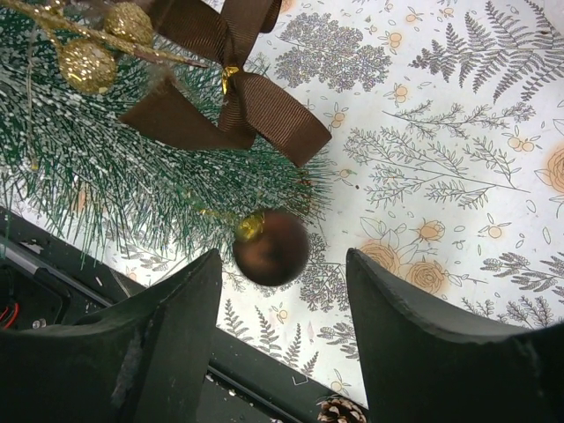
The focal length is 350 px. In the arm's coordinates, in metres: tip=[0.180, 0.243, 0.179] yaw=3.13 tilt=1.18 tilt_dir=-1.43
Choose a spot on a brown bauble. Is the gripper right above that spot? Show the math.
Brown bauble: pixel (270, 248)
Spot straight below the gripper: (351, 287)
Offset right in the picture ≈ -0.021 m
Offset up in the picture ≈ 0.014 m
Picture right, in the arm's axes = (cos(yaw), sin(yaw)) = (cos(3.13), sin(3.13)) = (-1.000, 0.012)
Picture up, in the arm's axes = (-sin(yaw), cos(yaw)) = (-0.012, -1.000)
Move = offset right × picture right + offset up × picture up = -0.021 × (-1.000, 0.012) + 0.014 × (-0.012, -1.000) = (0.021, -0.014) m
Goal = tip + move = (0.180, 0.243) + (0.021, -0.014) = (0.201, 0.229) m
Distance to move = √(0.021² + (-0.014)²) = 0.025 m
Lined up (within 0.02 m)? 0.025 ≥ 0.02, so no
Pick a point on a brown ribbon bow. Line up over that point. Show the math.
Brown ribbon bow: pixel (231, 84)
Spot straight below the gripper: (351, 287)
Offset right in the picture ≈ -0.010 m
Offset up in the picture ≈ 0.069 m
Picture right, in the arm's axes = (cos(yaw), sin(yaw)) = (cos(3.13), sin(3.13)) = (-1.000, 0.012)
Picture up, in the arm's axes = (-sin(yaw), cos(yaw)) = (-0.012, -1.000)
Move = offset right × picture right + offset up × picture up = -0.010 × (-1.000, 0.012) + 0.069 × (-0.012, -1.000) = (0.009, -0.069) m
Goal = tip + move = (0.180, 0.243) + (0.009, -0.069) = (0.189, 0.174) m
Distance to move = √(0.009² + (-0.069)²) = 0.070 m
Lined up already (within 0.02 m)? 0.070 ≥ 0.02, so no
